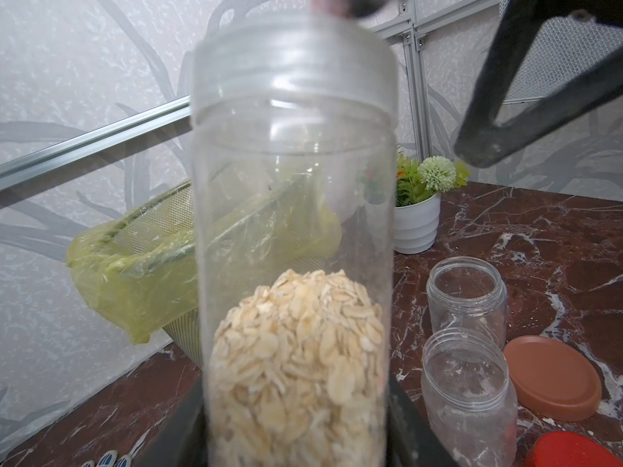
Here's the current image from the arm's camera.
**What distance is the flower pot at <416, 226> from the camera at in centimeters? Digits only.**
49.6

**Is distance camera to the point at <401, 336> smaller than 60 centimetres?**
Yes.

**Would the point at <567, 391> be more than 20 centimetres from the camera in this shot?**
Yes.

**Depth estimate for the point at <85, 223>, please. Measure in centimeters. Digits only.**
46.6

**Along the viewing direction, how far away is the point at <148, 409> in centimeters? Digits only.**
43.9

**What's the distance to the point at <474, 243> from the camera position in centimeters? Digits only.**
51.4

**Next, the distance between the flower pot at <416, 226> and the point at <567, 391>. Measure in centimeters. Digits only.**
28.3

